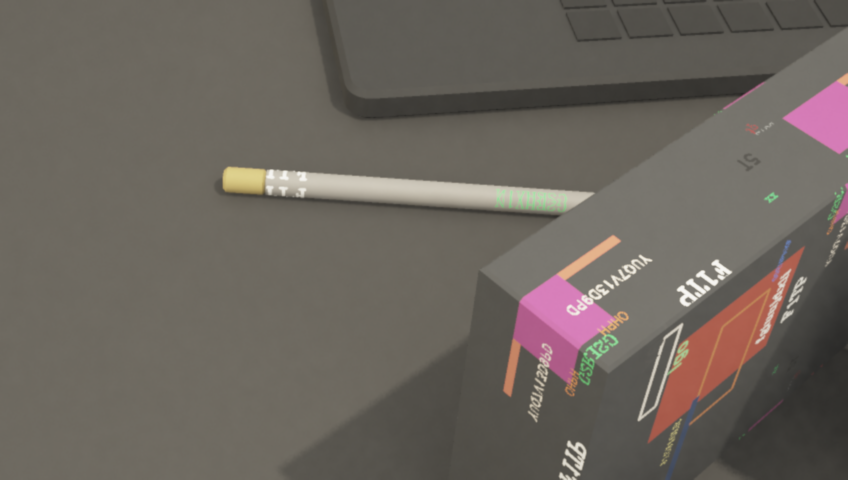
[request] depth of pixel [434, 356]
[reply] roughly 0.372 m
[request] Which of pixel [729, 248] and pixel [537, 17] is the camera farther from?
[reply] pixel [537, 17]
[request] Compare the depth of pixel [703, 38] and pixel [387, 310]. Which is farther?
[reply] pixel [703, 38]
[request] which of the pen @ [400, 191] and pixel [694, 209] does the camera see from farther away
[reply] the pen @ [400, 191]
